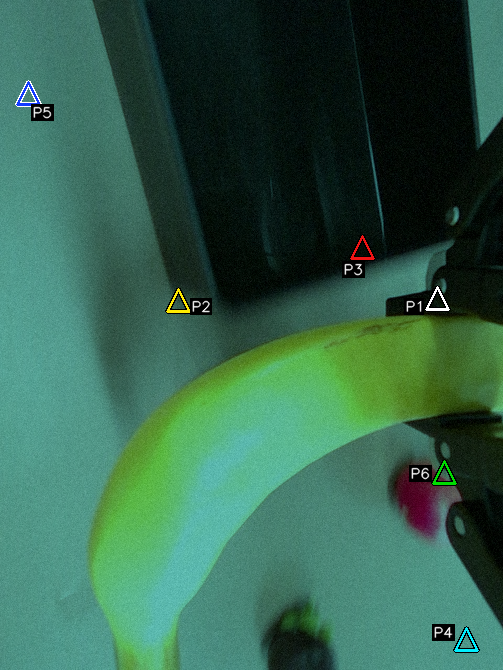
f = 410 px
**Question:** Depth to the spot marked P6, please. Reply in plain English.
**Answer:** About 12.4 centimeters.

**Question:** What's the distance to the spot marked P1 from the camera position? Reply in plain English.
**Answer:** Close to 11.8 centimeters.

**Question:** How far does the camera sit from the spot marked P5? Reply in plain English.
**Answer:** Maybe 25.0 centimeters.

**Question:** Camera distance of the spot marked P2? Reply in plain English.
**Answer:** That's 30.8 centimeters.

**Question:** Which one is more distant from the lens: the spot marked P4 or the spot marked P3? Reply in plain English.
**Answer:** The spot marked P4 is farther.

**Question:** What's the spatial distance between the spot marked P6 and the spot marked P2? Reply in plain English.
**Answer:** They're about 22.8 centimeters apart.

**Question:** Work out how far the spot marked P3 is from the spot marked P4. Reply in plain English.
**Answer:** 54.2 centimeters

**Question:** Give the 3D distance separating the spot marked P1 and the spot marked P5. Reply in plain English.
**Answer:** Just about 27.3 centimeters.

